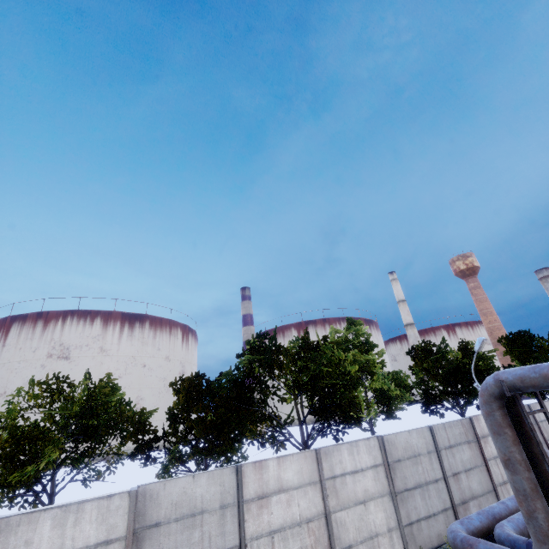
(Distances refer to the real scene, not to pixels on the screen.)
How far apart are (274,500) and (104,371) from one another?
64.8 m

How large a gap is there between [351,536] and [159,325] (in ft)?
235

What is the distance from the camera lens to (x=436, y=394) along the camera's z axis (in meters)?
21.1

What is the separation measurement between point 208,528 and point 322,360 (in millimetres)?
6593

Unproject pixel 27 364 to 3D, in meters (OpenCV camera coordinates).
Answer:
(-50.88, 18.43, 56.44)

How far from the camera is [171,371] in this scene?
70.9 metres

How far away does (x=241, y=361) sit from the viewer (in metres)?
13.4

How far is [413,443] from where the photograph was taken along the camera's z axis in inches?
445

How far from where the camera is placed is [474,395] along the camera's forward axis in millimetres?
19047

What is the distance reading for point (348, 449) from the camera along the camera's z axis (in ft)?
33.4

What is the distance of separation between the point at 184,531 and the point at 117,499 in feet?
6.54

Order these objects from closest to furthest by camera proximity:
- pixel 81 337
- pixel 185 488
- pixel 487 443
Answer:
1. pixel 185 488
2. pixel 487 443
3. pixel 81 337

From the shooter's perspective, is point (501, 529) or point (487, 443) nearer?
point (501, 529)

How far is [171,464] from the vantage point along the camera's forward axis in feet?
39.8

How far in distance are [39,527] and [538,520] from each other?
37.3 feet

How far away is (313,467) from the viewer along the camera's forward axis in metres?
9.38

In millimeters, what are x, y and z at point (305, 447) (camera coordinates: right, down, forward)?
(1491, 8230, 13070)

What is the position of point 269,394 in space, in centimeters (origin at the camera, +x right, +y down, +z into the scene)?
(-22, 556, 1275)

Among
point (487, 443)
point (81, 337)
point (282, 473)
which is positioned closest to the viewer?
point (282, 473)

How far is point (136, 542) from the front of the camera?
684 cm

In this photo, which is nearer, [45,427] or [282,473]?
[282,473]

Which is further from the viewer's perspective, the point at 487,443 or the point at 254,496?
the point at 487,443

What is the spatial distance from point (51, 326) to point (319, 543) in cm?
7252
